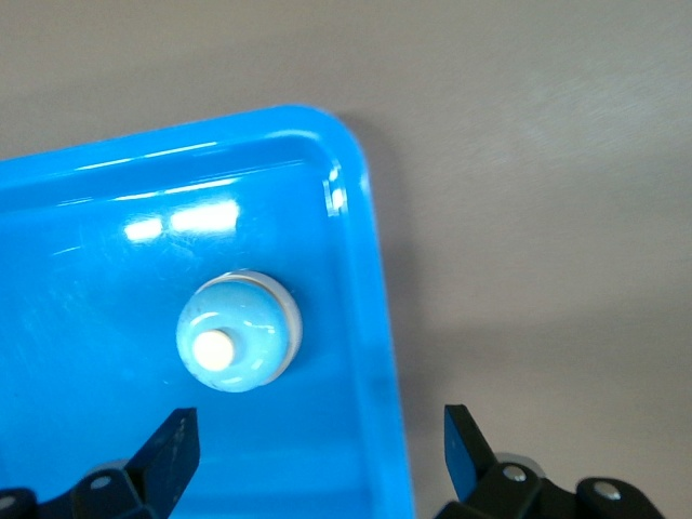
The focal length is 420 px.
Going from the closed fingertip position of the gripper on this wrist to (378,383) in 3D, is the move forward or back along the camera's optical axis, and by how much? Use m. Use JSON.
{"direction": "forward", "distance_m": 0.034}

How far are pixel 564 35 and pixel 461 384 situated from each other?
18.1cm

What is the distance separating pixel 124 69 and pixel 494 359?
25.7 centimetres

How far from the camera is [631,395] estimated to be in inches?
8.40

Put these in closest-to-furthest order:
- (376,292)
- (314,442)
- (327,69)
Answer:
(376,292), (327,69), (314,442)

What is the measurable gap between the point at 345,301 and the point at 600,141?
0.490 ft

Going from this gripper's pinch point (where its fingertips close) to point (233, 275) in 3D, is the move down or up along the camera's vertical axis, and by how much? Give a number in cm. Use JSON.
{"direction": "up", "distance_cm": 5.2}

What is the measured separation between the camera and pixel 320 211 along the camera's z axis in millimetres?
222

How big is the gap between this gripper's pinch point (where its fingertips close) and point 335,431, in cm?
8.3

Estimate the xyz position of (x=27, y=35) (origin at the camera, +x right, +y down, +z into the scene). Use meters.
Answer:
(-0.183, -0.129, 0.237)

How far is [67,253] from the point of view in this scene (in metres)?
0.248

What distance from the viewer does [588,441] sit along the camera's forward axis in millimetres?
220

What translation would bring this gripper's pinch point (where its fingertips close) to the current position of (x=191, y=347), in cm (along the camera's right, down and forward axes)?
(-6.4, -1.8, 3.6)

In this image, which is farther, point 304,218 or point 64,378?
point 64,378

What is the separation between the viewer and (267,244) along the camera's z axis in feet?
0.752

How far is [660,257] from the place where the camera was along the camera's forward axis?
203 millimetres

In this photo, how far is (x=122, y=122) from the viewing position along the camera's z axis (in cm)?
23.5

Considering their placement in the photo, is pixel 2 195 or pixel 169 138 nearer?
pixel 169 138

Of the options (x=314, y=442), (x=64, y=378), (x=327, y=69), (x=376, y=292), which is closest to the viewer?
(x=376, y=292)

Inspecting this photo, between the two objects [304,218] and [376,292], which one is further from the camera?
[304,218]

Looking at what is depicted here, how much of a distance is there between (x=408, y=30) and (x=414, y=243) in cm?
10.6

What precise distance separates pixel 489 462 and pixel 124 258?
8.69 inches

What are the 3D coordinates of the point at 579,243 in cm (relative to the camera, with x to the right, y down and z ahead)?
(11.5, -0.9, 20.8)

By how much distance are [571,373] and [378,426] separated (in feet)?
0.344

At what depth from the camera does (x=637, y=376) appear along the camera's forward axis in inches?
8.34

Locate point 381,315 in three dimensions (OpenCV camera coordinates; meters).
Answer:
(0.015, 0.025, 0.194)

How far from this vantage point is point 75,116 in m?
0.239
